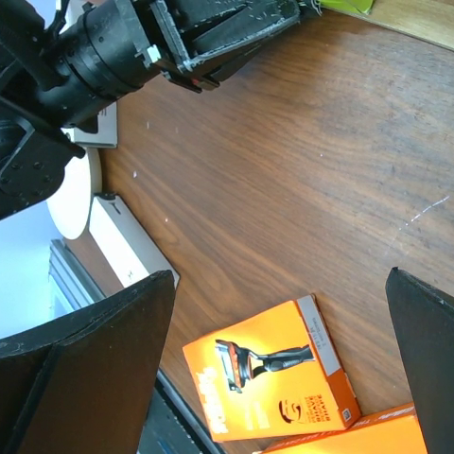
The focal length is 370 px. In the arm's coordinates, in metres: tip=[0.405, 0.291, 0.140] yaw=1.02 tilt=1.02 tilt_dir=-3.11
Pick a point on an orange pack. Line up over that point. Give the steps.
Orange pack: pixel (270, 377)
Going straight down, the gripper lands at: (407, 249)
Offset right in the image ≈ -0.108 m
Offset up in the image ≈ -0.116 m
Image right, in the arm's axes = (cos(yaw), sin(yaw)) = (cos(1.02), sin(1.02)) = (0.523, 0.852)
Image up, in the arm's axes = (-sin(yaw), cos(yaw)) = (-0.852, 0.523)
Move = offset right * image right + offset up * image up = -0.108 * (0.523, 0.852) + (-0.116) * (-0.852, 0.523) = (0.042, -0.153) m
Goal = tip + move = (0.405, 0.291) + (0.042, -0.153) = (0.447, 0.138) m
Length of the move = sqrt(0.042^2 + (-0.153)^2) = 0.159 m
Lined up already (within 0.02 m)? 0.159 >= 0.02, so no
